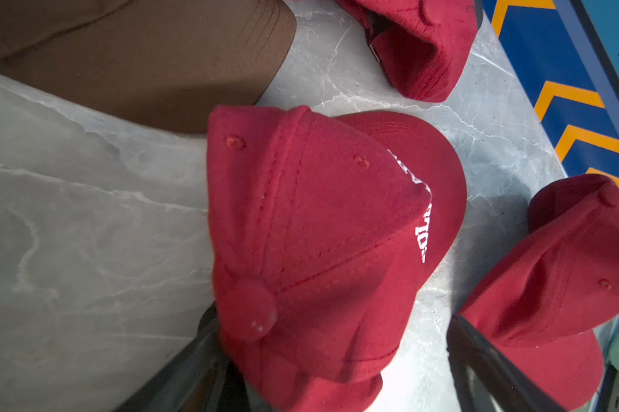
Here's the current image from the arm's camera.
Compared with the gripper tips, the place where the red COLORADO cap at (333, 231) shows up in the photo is higher.
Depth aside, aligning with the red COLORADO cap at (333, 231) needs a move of 0.3 cm left and 3.6 cm up.
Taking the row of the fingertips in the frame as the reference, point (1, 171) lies above it.
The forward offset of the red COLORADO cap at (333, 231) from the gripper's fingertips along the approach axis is 0.9 cm.
